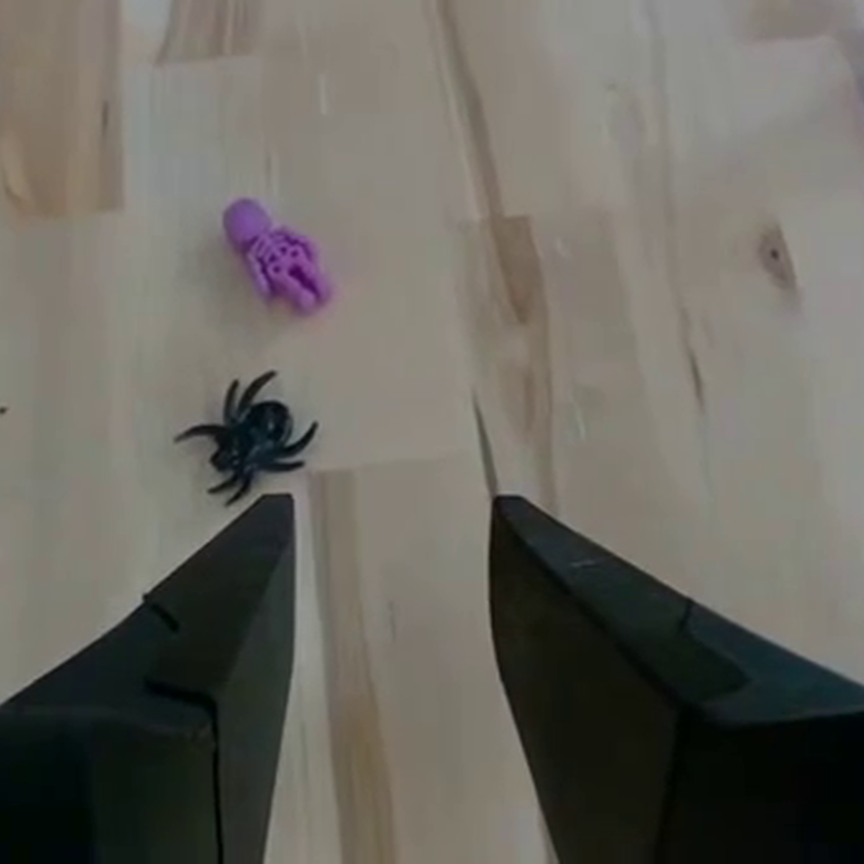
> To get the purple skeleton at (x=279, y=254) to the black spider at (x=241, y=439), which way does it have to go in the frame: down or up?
down
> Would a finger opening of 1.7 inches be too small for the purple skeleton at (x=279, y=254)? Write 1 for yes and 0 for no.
0
